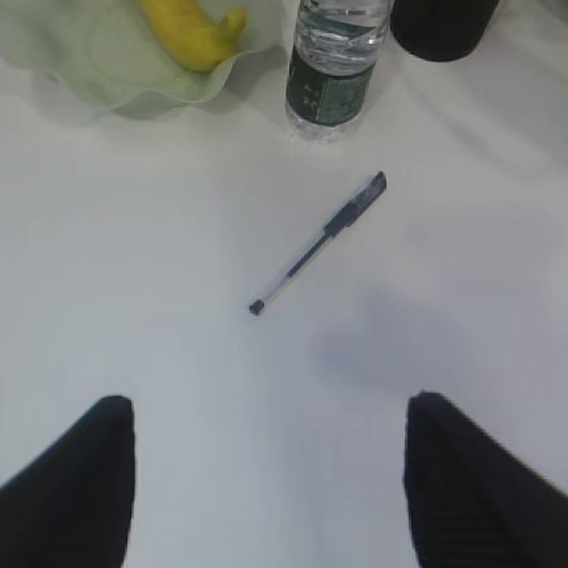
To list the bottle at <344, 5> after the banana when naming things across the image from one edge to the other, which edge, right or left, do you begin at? left
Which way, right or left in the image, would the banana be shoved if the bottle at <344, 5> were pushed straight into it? left
